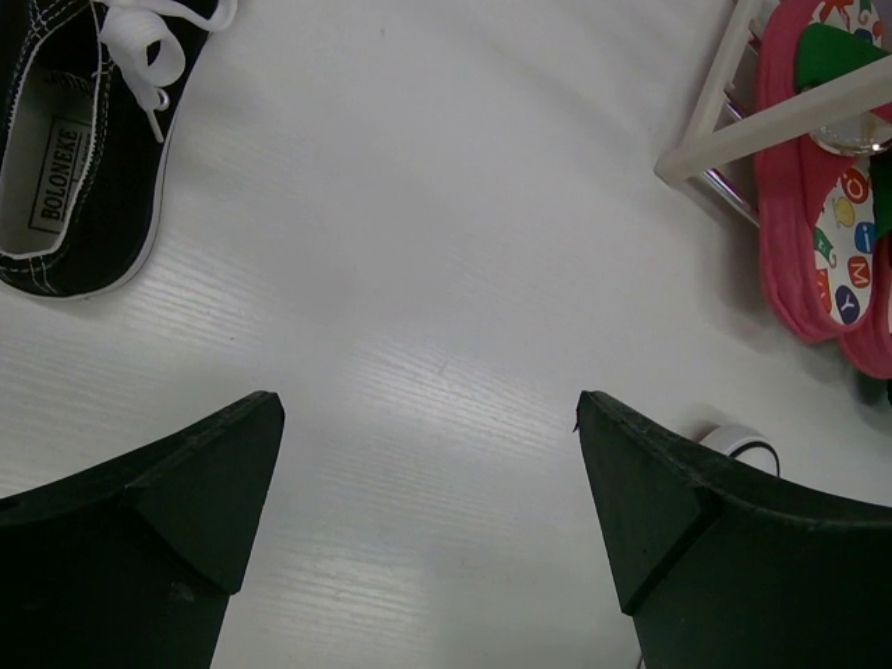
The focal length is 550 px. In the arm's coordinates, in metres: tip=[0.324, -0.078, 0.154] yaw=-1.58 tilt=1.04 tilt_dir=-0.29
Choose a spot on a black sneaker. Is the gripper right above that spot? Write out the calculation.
Black sneaker: pixel (98, 108)
Going straight down, the gripper lands at: (320, 396)
Offset right in the image ≈ -0.093 m
Offset up in the image ≈ 0.102 m
Image right, in the arm's axes = (cos(yaw), sin(yaw)) = (cos(-1.58), sin(-1.58)) = (-0.009, -1.000)
Image up, in the arm's axes = (-sin(yaw), cos(yaw)) = (1.000, -0.009)
Move = offset right × image right + offset up × image up = -0.093 × (-0.009, -1.000) + 0.102 × (1.000, -0.009) = (0.103, 0.092) m
New position = tip + move = (0.324, -0.078) + (0.103, 0.092) = (0.427, 0.014) m
Distance to move = √(0.103² + 0.092²) = 0.138 m
Lined up (within 0.02 m)? 0.138 ≥ 0.02, so no
